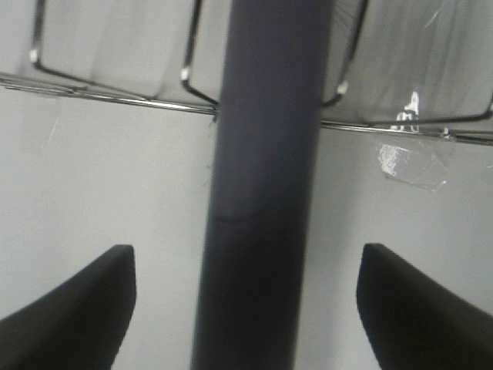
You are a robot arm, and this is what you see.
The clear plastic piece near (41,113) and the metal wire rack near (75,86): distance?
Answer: About 2.4 cm.
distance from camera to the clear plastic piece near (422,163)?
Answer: Looks like 20.1 cm.
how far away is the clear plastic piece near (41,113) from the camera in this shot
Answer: 20.7 cm from the camera.
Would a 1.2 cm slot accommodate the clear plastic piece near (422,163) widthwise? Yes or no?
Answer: no
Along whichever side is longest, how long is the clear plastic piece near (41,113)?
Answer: close to 3.1 cm
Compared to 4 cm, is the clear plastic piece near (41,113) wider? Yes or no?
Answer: no
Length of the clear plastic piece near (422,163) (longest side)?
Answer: About 3.6 cm.
